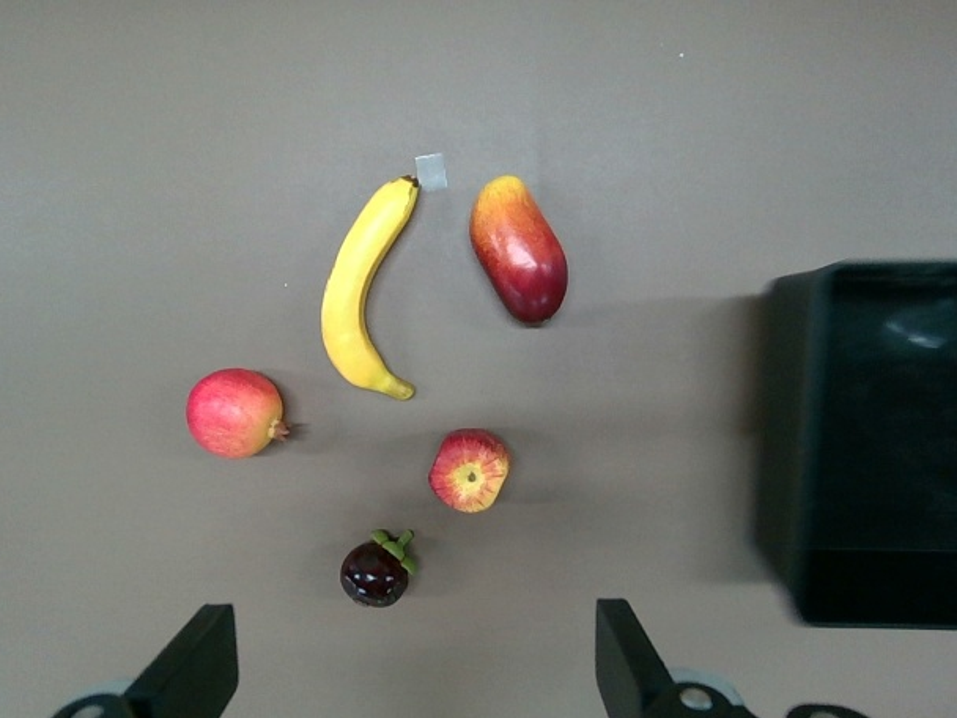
does the gripper's pointing line pass within 3 cm of the apple seen at (469, 470)
No

sideways + vertical offset from gripper axis to the yellow banana seen at (362, 284)
Left by 7.0 cm, then up by 11.5 cm

How much more forward travel do the fingers need to be level with the apple seen at (469, 470)?
33.8 cm

